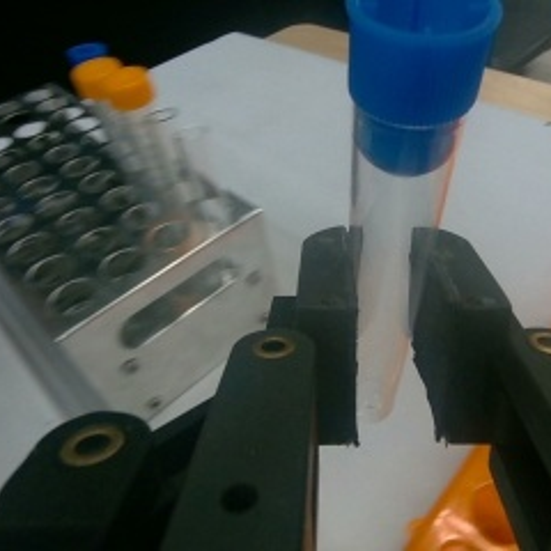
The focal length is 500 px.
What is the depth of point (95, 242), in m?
0.23
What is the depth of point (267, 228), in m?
0.34
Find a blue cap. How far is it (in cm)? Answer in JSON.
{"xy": [418, 40], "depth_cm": 4.9}
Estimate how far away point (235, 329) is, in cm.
26.0
